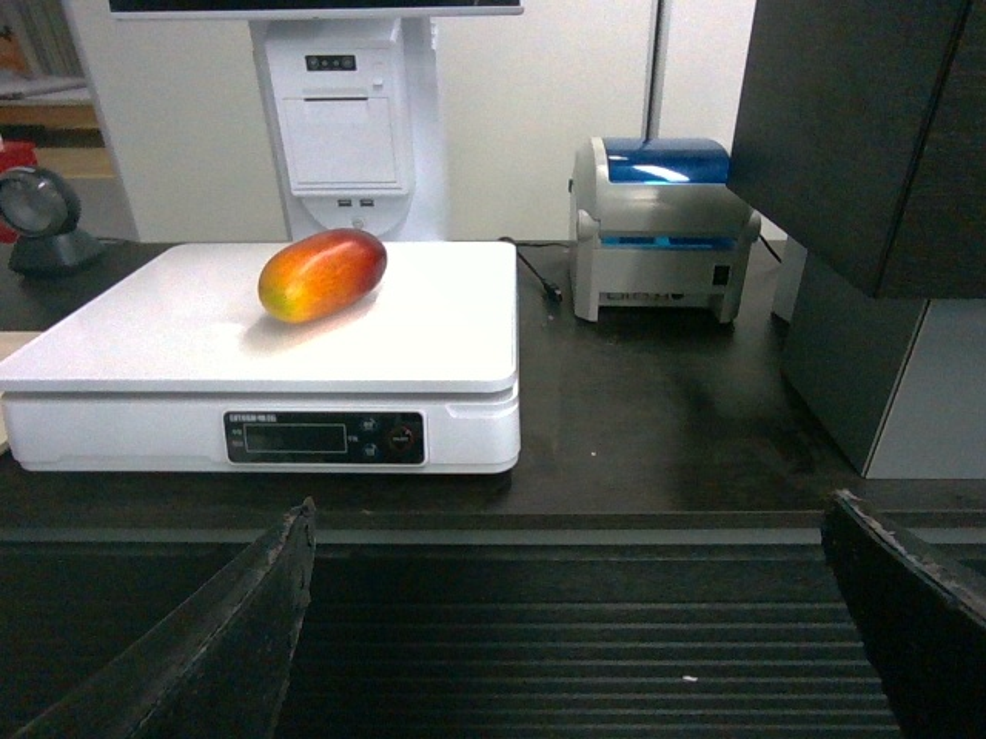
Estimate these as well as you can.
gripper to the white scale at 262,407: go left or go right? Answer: Hmm, left.
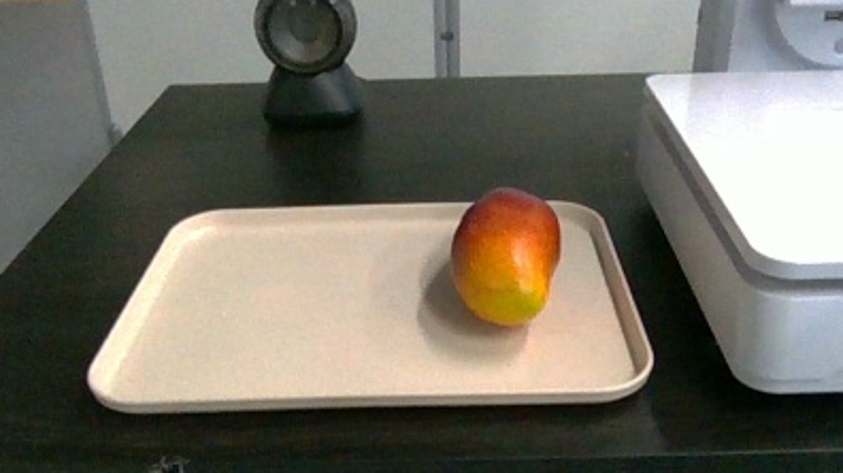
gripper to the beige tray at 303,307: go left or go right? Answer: Hmm, left.
